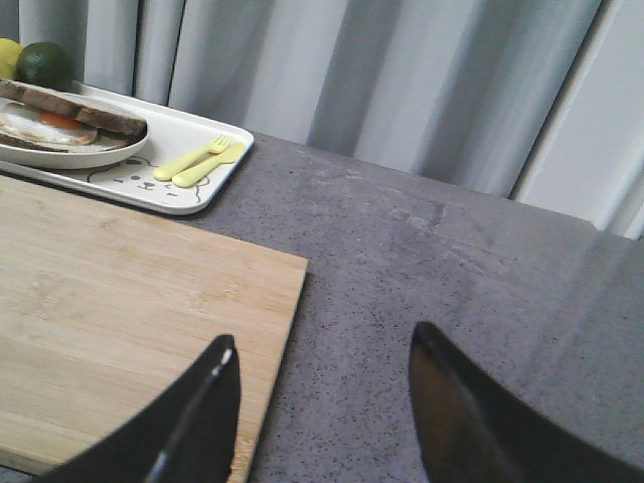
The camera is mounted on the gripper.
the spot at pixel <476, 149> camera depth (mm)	749
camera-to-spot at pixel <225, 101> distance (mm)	788
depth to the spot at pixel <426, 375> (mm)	91
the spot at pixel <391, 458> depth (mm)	309
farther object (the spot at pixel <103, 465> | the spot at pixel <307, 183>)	spot at pixel <307, 183>
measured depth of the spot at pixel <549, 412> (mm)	375
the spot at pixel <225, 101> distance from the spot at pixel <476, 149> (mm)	396
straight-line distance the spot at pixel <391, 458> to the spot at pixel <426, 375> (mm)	247
